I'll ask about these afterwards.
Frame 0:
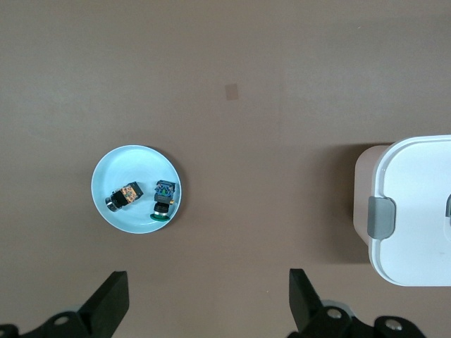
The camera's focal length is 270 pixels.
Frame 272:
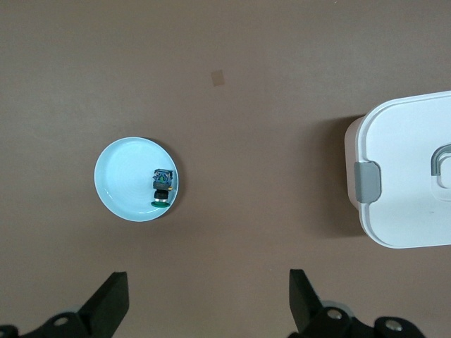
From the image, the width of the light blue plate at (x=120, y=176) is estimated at 185 millimeters.
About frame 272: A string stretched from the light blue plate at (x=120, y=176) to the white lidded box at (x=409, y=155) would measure 545 millimeters.
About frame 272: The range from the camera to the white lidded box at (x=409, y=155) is 406 millimeters.
